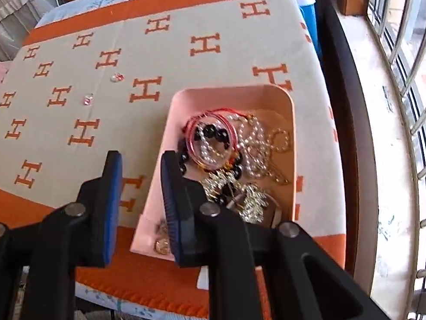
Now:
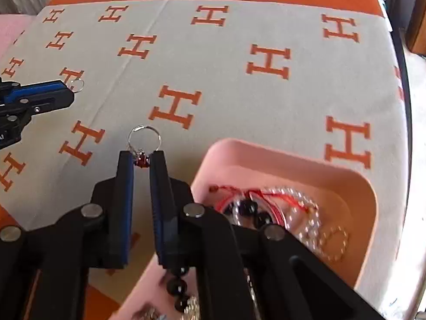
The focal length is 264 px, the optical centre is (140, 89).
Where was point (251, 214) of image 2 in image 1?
[212, 134]
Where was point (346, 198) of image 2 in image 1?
[276, 109]
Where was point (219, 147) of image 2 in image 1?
[178, 96]
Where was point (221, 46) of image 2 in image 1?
[169, 43]
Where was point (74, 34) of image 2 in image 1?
[54, 63]
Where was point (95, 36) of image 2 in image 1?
[73, 60]
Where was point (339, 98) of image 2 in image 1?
[259, 54]
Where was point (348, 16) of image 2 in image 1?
out of view
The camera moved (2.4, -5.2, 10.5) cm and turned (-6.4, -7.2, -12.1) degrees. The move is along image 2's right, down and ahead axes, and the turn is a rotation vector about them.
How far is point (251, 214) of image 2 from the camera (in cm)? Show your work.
In image 1: (212, 134)
Lens distortion: too large to triangulate
Estimated depth: about 15.9 cm
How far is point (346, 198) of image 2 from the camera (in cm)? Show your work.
In image 1: (276, 109)
Lens distortion: too large to triangulate
Estimated depth: about 13.8 cm
